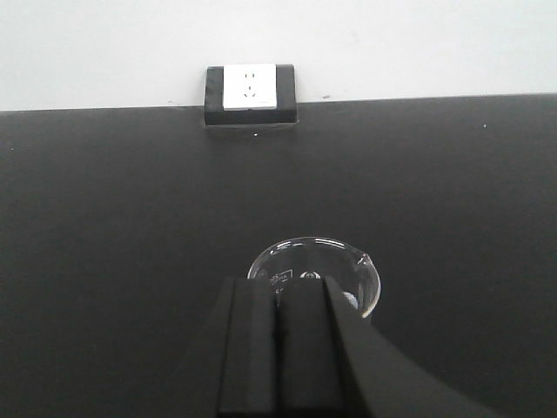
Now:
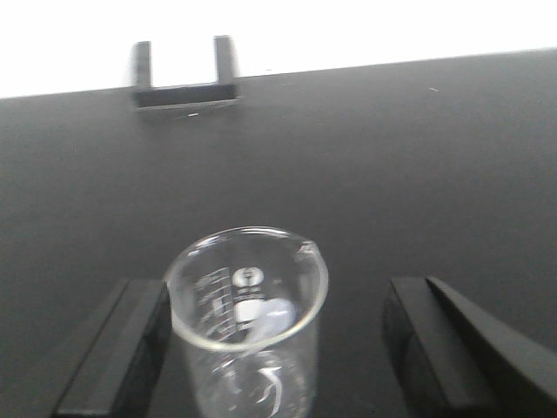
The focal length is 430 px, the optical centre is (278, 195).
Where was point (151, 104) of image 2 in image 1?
[220, 123]
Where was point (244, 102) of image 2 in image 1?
[303, 126]
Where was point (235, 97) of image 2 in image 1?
[295, 120]
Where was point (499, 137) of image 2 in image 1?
[546, 175]
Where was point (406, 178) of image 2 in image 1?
[453, 206]
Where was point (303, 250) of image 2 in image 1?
[361, 261]
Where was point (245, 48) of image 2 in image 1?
[307, 76]
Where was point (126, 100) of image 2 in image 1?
[197, 118]
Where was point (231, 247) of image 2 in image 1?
[301, 252]
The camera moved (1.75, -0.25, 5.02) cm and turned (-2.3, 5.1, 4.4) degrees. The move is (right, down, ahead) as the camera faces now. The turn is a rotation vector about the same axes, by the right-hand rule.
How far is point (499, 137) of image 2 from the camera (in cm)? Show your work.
In image 1: (546, 175)
Lens distortion: small
With the camera's turn undone = (546, 175) rotated by (2.3, -5.1, -4.4) degrees = (494, 141)
Shift in x = 494 - 499 = -5 px, too small to triangulate
Depth ≈ 49.2 cm
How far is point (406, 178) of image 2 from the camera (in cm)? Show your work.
In image 1: (453, 206)
Lens distortion: small
With the camera's turn undone = (453, 206) rotated by (2.3, -5.1, -4.4) degrees = (410, 177)
Shift in x = 410 - 406 = 4 px, too small to triangulate
Depth ≈ 43.4 cm
